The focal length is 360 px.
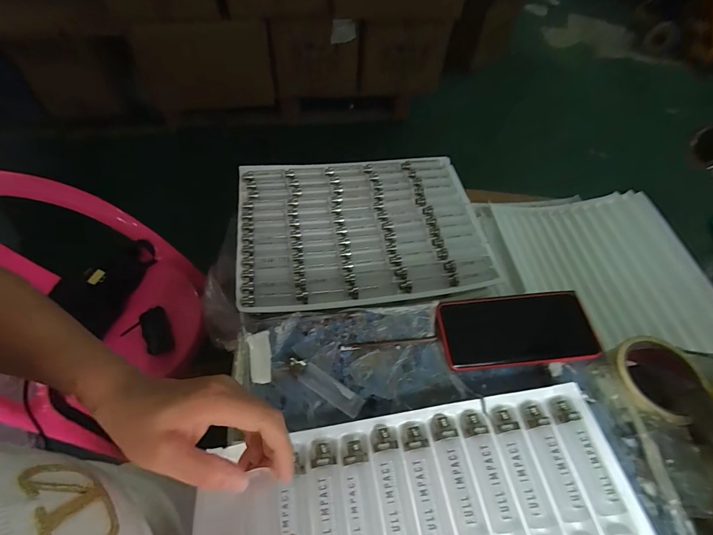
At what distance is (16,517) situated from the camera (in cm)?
17.3

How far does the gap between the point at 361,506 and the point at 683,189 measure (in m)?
1.773

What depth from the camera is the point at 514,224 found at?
83.3 centimetres

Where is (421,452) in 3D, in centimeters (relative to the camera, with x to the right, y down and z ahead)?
(5.4, 15.3, 29.6)

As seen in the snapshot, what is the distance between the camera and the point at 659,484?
12.33 inches

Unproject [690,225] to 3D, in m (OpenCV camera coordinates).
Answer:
(1.370, -0.171, 1.469)

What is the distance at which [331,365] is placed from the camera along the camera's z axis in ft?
1.243

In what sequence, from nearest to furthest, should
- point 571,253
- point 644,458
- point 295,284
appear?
point 644,458 < point 295,284 < point 571,253

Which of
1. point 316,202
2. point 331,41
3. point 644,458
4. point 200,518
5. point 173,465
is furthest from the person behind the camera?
point 331,41

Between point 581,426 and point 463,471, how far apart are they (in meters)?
0.111

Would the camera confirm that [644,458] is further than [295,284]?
No

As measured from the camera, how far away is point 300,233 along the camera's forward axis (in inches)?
26.28

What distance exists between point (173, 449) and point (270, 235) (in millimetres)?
479

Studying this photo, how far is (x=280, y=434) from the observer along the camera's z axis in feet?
0.728

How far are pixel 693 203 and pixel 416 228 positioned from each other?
4.728 ft

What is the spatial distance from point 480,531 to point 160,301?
2.511 feet

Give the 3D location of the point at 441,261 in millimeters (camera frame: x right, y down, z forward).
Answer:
(152, -10, 643)

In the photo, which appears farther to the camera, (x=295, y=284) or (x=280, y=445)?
(x=295, y=284)

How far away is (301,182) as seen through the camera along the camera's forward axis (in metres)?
0.750

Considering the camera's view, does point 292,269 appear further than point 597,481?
Yes

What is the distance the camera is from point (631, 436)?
0.332 m

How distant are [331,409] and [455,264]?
37.9cm

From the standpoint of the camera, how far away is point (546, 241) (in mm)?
835
